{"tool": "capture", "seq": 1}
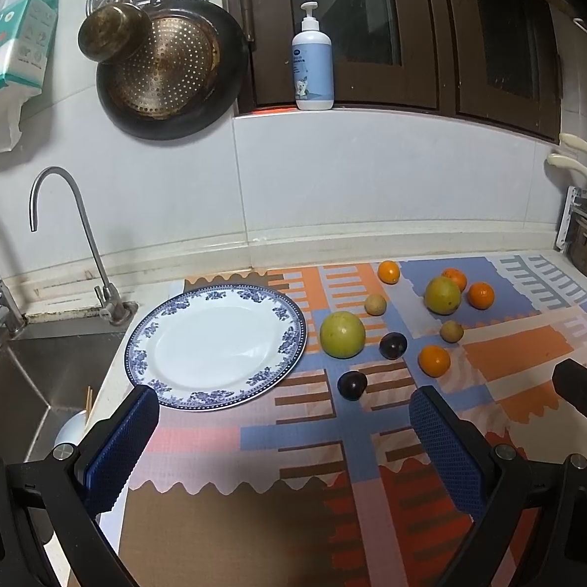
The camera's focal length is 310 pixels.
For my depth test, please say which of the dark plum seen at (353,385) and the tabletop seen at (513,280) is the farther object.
tabletop

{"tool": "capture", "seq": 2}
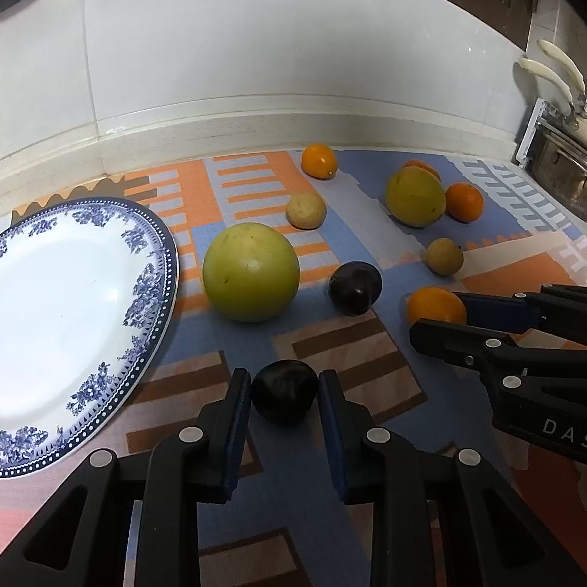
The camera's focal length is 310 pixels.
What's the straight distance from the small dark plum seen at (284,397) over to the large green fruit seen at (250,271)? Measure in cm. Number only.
5.6

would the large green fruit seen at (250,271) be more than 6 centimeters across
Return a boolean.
False

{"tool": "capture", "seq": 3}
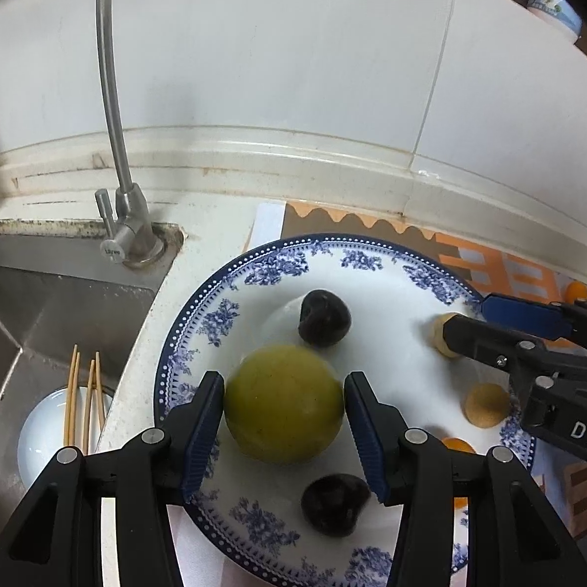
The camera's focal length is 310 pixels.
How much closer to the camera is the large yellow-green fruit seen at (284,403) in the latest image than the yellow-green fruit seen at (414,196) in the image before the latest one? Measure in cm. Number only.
10.3

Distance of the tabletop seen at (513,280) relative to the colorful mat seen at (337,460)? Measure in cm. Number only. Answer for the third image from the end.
43.9

